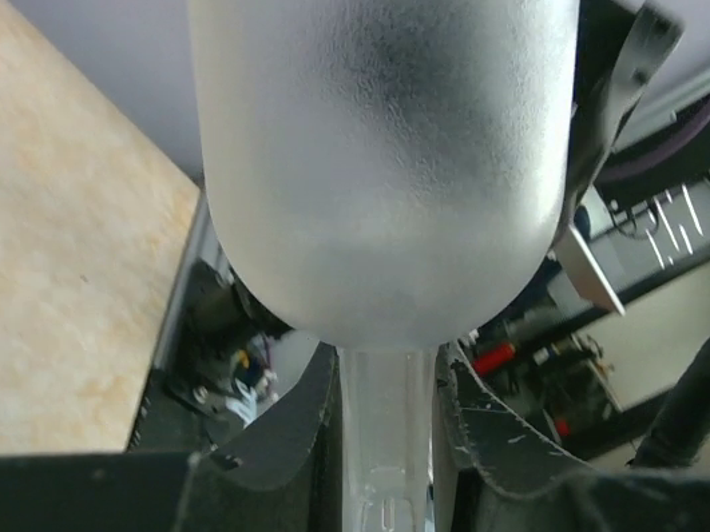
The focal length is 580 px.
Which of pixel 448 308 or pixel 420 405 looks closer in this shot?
pixel 448 308

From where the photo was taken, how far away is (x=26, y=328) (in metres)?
0.439

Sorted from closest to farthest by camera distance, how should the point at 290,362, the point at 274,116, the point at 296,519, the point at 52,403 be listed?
the point at 296,519 → the point at 274,116 → the point at 52,403 → the point at 290,362

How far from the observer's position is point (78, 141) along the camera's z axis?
61.8 centimetres

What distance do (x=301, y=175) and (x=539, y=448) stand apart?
0.168ft

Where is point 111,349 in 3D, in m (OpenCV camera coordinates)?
(-0.204, 0.071, 0.499)

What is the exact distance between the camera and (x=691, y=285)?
4825 mm

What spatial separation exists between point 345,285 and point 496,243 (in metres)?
0.024

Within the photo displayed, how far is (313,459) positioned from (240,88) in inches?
2.10

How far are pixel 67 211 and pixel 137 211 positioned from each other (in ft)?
0.321

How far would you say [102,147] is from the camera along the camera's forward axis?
64.8 centimetres

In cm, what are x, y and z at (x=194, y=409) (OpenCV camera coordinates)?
(-14.6, 13.2, 53.8)

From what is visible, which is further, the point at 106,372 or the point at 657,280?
the point at 657,280

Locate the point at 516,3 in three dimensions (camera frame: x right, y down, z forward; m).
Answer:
(0.023, -0.037, 0.079)

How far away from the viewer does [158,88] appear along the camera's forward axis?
0.758 meters

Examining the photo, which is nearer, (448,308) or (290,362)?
(448,308)

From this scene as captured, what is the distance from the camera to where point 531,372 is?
5072 mm

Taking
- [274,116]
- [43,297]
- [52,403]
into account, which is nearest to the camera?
[274,116]

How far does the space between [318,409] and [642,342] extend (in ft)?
17.540

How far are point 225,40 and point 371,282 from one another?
4.2 cm

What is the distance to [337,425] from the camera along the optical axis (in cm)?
10.5

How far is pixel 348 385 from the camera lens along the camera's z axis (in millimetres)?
114

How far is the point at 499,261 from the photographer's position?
91 millimetres
